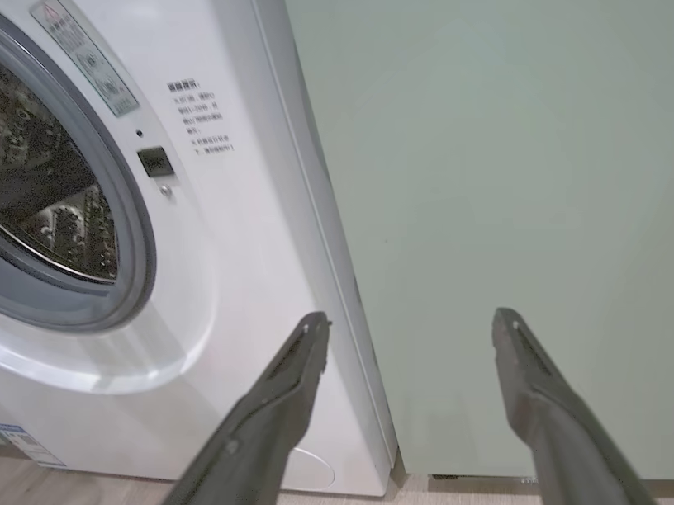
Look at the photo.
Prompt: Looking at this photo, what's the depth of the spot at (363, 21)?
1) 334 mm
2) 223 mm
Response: 2)

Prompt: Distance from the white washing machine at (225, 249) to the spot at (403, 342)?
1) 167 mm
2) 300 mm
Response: 1)

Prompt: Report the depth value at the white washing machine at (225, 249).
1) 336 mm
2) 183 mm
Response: 1)

